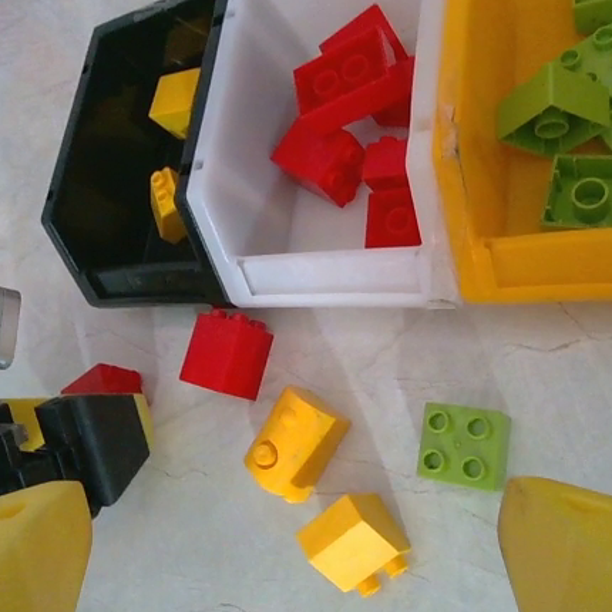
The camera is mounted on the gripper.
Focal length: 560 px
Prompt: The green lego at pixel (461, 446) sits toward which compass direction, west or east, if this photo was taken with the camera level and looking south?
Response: West.

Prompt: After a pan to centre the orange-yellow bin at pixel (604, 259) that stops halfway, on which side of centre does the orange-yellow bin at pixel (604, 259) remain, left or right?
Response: Right.

